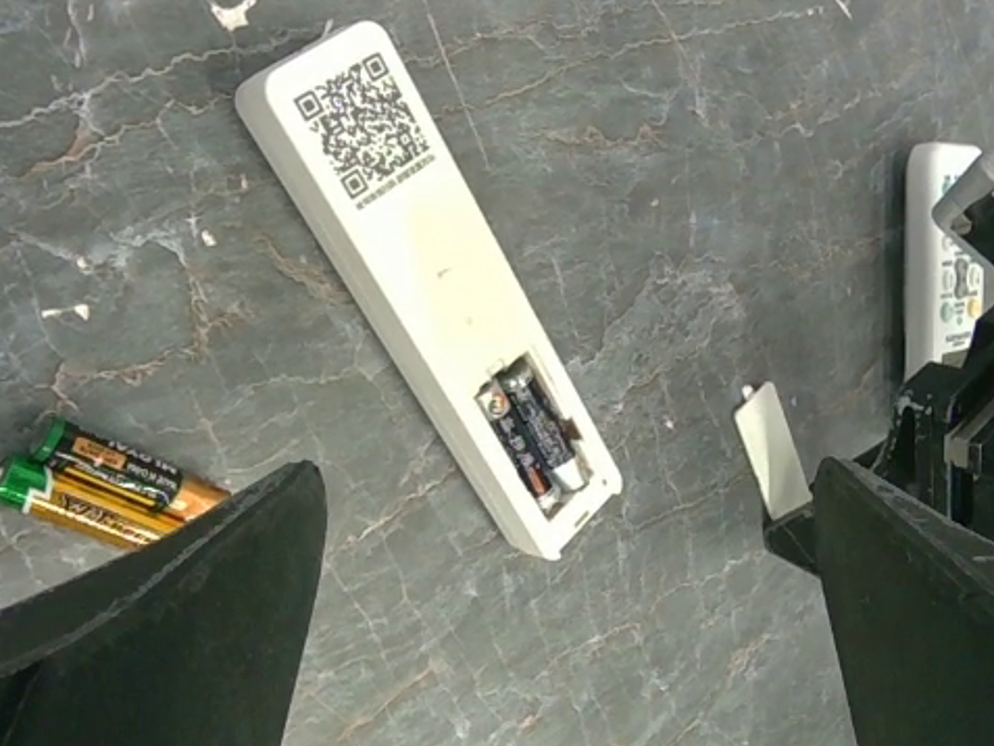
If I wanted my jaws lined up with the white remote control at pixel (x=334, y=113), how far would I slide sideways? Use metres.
left: 0.052 m
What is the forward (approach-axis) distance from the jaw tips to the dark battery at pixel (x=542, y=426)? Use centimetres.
approximately 6.8 cm
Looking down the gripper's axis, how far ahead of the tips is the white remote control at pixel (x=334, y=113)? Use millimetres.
approximately 93 mm
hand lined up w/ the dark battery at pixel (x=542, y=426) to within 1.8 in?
nope
